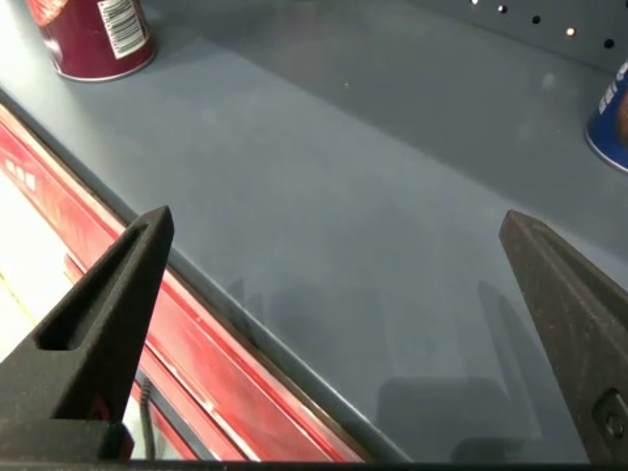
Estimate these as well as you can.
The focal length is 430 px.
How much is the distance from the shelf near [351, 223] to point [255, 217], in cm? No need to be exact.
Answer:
5
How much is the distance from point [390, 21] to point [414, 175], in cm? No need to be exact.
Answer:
20
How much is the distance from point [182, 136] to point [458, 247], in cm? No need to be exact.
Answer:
17
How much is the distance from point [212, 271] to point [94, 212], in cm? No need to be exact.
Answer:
7
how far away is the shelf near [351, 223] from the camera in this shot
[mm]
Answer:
212
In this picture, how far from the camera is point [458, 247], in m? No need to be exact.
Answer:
0.20
